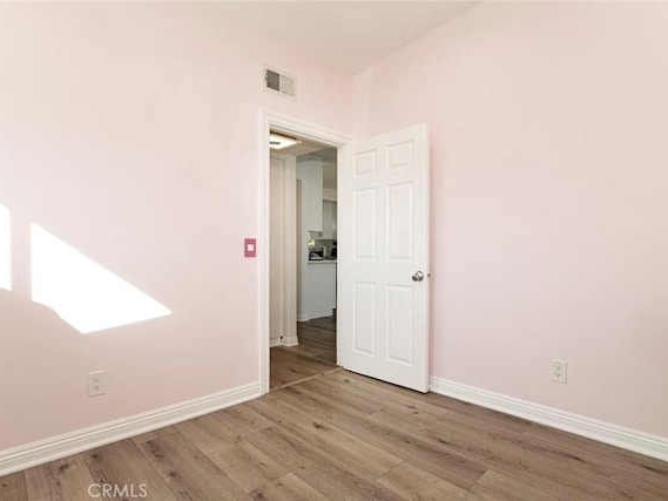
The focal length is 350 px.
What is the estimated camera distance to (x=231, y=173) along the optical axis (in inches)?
102

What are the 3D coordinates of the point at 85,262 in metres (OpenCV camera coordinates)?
(-1.39, 0.06, 2.01)

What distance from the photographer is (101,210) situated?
207cm

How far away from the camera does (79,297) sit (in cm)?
199

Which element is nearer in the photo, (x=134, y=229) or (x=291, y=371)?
(x=134, y=229)

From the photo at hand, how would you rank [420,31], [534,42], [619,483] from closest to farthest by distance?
[619,483], [534,42], [420,31]

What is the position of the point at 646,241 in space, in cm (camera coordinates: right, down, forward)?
(167, -5, 185)

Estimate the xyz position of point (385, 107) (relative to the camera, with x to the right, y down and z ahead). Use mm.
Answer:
(467, -1289, 3178)

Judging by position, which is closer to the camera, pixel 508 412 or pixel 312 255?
pixel 508 412

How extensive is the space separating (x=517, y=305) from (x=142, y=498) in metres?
2.32

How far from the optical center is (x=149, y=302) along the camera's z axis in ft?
7.33

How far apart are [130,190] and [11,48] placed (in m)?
0.84

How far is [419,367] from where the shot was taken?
107 inches

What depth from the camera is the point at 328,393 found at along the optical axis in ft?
8.96

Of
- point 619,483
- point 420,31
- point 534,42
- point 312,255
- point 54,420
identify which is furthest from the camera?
point 312,255

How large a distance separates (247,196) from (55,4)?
1.44m

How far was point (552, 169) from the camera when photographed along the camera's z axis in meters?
2.19

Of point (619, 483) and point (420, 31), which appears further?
point (420, 31)

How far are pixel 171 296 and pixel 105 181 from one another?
2.58 feet

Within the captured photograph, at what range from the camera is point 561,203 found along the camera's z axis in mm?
2148

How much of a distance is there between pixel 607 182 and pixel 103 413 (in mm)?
3161

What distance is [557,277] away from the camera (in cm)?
217

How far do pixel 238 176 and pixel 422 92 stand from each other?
163 centimetres
